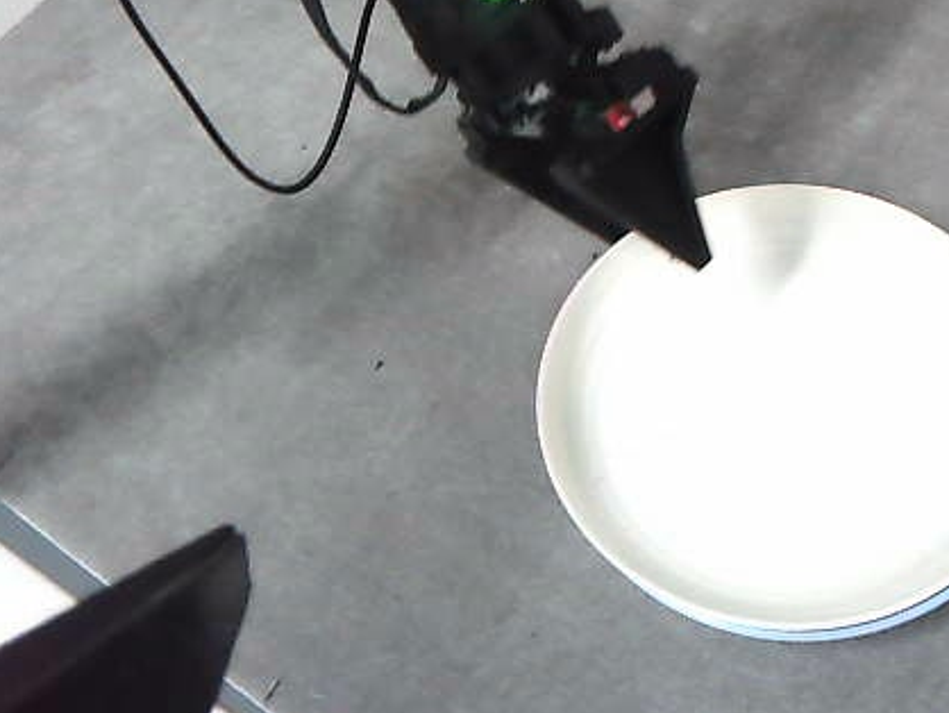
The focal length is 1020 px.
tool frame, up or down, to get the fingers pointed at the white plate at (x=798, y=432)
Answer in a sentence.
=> Go down.
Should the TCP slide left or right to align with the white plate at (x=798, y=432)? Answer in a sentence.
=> Pretty sure it's right.
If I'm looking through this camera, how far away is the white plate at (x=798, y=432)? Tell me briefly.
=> 43.4 centimeters.
